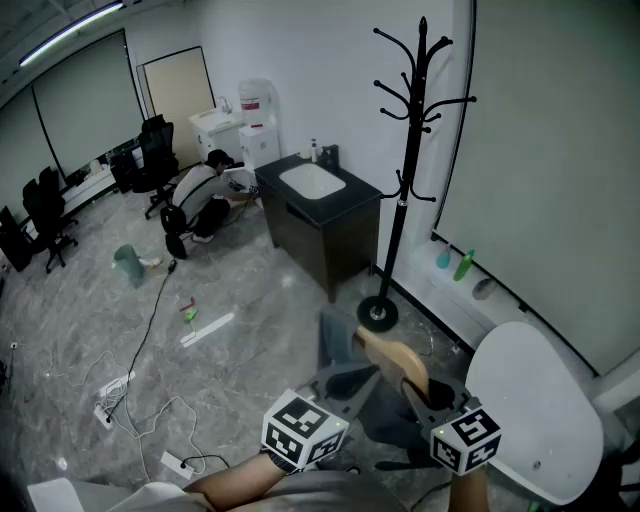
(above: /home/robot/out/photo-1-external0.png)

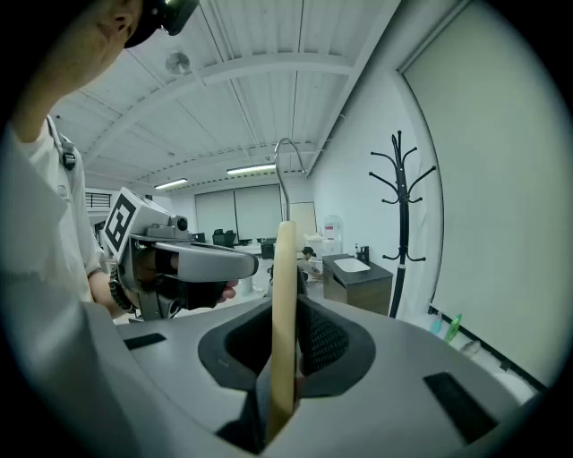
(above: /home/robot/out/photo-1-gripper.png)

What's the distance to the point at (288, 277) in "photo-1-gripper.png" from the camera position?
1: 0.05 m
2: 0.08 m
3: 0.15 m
2
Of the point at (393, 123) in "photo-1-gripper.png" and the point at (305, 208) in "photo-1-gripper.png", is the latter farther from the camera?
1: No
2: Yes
2
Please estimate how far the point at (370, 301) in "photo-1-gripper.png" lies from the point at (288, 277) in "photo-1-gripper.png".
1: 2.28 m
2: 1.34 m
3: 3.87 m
2
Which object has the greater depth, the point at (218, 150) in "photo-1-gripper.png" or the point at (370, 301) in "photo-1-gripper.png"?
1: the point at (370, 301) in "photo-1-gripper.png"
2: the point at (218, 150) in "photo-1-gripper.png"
2
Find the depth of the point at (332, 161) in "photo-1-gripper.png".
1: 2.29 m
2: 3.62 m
1
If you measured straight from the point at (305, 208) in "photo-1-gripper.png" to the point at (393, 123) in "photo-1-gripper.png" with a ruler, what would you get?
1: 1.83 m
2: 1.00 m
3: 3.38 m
3
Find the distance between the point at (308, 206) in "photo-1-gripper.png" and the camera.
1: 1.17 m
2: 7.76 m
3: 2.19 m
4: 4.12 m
4
